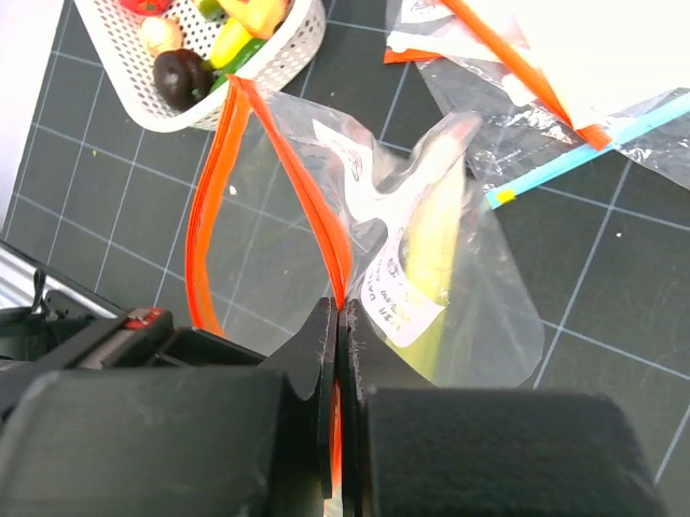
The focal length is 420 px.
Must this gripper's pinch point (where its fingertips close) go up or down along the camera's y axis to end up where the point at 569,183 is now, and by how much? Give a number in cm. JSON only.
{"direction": "up", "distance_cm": 8.1}

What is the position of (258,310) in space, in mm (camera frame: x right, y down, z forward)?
(-98, 59, 470)

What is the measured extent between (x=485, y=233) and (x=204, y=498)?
1.214 ft

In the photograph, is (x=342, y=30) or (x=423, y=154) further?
(x=342, y=30)

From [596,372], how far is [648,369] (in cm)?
3.6

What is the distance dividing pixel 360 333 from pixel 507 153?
0.319m

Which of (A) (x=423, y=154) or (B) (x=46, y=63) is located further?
(B) (x=46, y=63)

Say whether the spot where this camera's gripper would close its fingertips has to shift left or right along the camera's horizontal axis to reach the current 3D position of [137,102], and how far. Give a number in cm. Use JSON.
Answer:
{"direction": "left", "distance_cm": 21.4}

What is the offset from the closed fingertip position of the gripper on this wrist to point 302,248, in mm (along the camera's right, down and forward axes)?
(-44, -28, 300)

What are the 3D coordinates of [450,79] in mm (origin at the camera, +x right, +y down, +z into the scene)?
(97, -168, 394)

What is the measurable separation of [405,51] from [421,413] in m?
0.432

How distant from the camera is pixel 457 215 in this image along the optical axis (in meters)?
0.374

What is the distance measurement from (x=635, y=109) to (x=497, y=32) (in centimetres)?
13.2

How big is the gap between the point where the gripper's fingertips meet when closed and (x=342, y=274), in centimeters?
2.0

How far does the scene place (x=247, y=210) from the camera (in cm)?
48.1

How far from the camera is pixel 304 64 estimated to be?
0.441 m

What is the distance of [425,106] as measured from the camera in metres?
0.404

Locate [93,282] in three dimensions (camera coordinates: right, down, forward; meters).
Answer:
(-0.339, 0.033, 0.561)

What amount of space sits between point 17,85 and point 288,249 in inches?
20.13

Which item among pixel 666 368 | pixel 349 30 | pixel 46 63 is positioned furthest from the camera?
pixel 46 63

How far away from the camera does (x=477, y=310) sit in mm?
366

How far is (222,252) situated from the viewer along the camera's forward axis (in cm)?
48.9

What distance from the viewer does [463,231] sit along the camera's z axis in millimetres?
372

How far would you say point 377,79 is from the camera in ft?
1.387

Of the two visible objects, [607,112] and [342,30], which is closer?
[607,112]

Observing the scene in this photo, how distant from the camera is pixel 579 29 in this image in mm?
348

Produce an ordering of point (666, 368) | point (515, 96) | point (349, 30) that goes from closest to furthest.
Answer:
point (666, 368), point (515, 96), point (349, 30)
